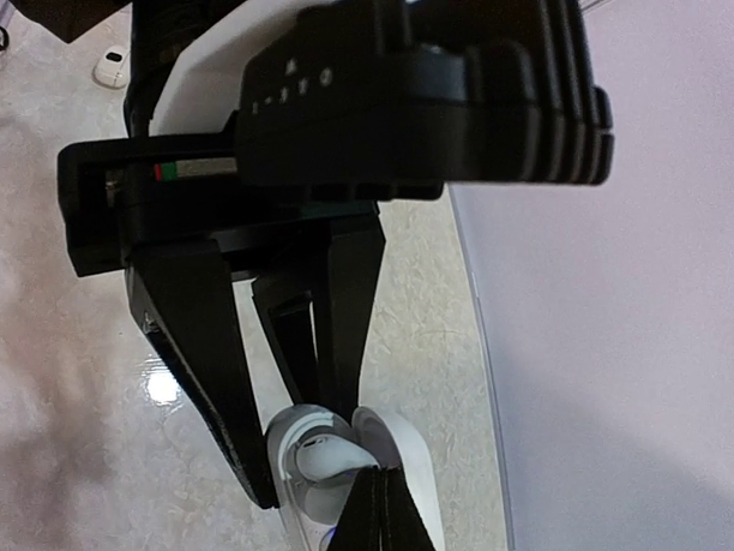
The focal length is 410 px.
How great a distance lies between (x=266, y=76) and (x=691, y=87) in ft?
2.085

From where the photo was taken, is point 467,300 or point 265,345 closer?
point 265,345

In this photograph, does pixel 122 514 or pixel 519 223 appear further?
pixel 519 223

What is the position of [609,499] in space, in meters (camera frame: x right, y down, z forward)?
(0.373, 0.347, 0.489)

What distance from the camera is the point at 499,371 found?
663mm

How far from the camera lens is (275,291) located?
0.138 metres

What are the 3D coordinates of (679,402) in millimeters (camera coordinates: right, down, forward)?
(428, 175, 429)

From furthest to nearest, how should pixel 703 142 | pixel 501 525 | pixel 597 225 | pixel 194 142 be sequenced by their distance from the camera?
pixel 501 525 → pixel 597 225 → pixel 703 142 → pixel 194 142

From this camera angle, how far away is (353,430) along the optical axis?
10.5 centimetres

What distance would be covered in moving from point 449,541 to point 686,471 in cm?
35.9

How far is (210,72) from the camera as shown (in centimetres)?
7.0

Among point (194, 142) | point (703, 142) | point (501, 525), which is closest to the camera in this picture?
point (194, 142)

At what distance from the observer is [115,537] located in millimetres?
260

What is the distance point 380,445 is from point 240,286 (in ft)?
1.116

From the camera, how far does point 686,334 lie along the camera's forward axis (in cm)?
43.0

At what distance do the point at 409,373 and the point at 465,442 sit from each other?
156 millimetres

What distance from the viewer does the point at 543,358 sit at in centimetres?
60.2

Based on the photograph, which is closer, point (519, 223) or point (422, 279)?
point (422, 279)

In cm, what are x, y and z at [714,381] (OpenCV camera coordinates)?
(45.9, 14.1, 39.2)

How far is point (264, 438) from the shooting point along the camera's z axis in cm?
10.1

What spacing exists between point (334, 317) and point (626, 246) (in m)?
0.548

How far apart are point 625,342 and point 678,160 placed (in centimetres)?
27.0

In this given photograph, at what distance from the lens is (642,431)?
18.38 inches
